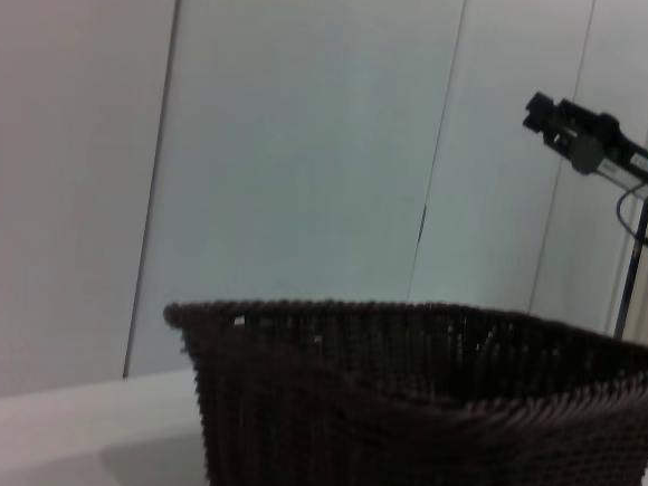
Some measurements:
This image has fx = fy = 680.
1. In this picture, how far from the camera is the table at pixel <67, 449>? Round it.
The camera is 17 inches from the table at pixel <67, 449>.
2. Looking at this photo, is point <268, 418> farther from the camera than the black basket at pixel <437, 405>?
Yep.
3. Checking: how far is point <361, 259> from my camera right now? Round it.
Close to 30 inches.
4. So how far away from us is point <165, 379> in this picture? Round it.
Depth: 23 inches.
5. I want to know how far point <422, 10> is from the camera. Round it.
That's 29 inches.
6. What's the camera's distance to point <225, 187>? Round it.
That's 23 inches.
7. Depth to point <364, 114>, please. Round it.
Looks like 28 inches.
